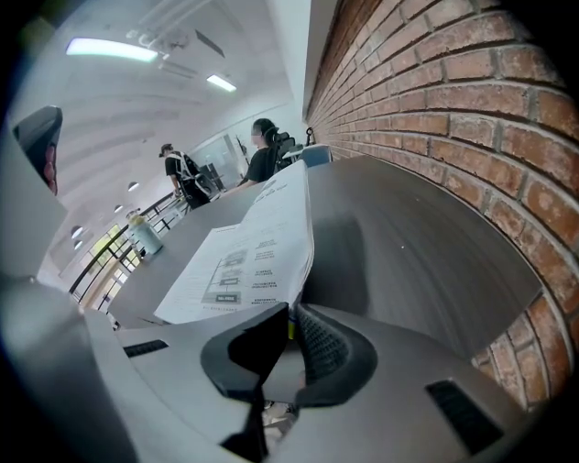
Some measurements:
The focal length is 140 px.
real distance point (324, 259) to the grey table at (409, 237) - 5.1 in.
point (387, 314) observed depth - 4.1 in.
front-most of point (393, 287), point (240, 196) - Point (393, 287).
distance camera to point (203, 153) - 178.2 in.
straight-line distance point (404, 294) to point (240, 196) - 26.6 in.
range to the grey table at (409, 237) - 6.5 in.
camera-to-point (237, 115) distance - 151.5 in.
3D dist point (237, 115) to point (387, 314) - 229.9 in.
